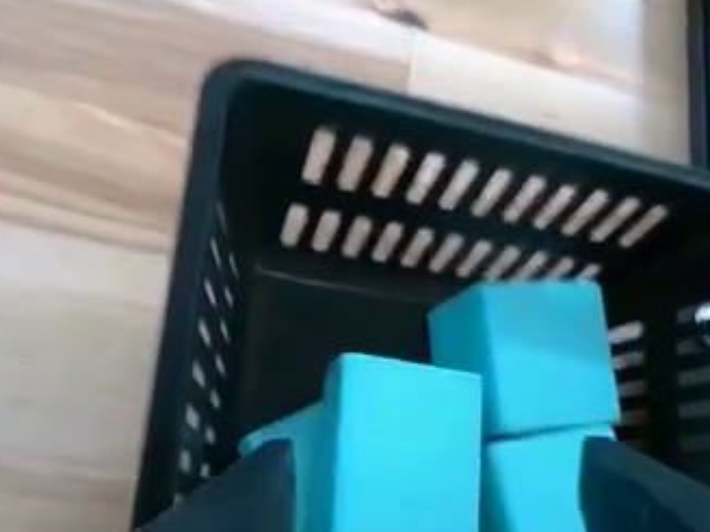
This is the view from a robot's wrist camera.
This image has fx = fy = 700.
Measured in the wrist cam image, the teal block at (518, 334)'s vertical distance from the end effector's aim line is 0.009 m up.
For alignment with the black slatted basket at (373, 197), the direction of travel is left.
To line the gripper up with the teal block at (518, 334), it needs to move 0.017 m to the right.
Counting only the direction the gripper points, the black slatted basket is ahead of the jaw tips by 0.047 m.
